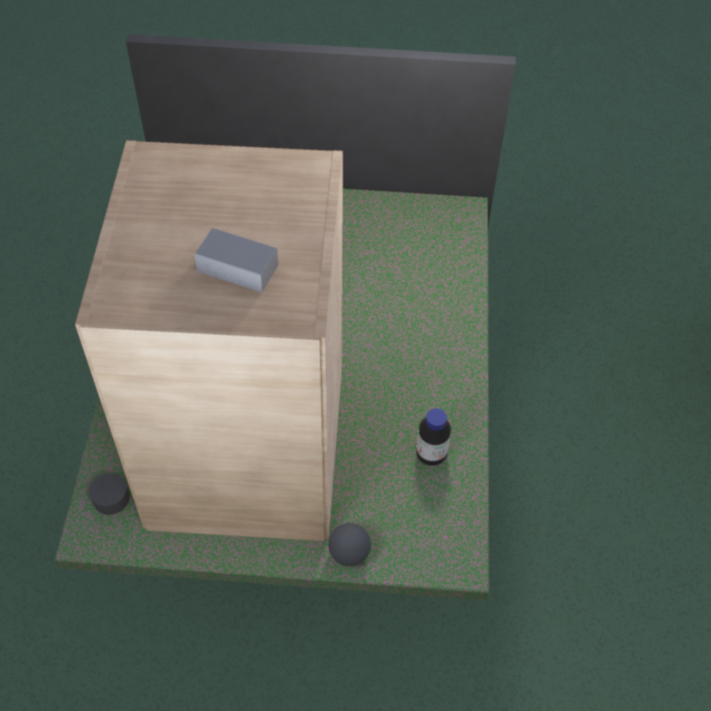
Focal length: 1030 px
### Based on this photo, what's the distance between the box at pixel (237, 259) and the spot at pixel (89, 595), in m? A rough figure will do.
1.5 m

### Measured from the camera, is the box at pixel (237, 259) farther than the ball at pixel (349, 544)?
No

### Give me the range from the camera to the bottle at pixel (434, 438). I need it in m. A rough figure will do.
1.5 m

### Can you measure the ball at pixel (349, 544) to the bottle at pixel (434, 438), in m? A rough figure will do.
0.2 m

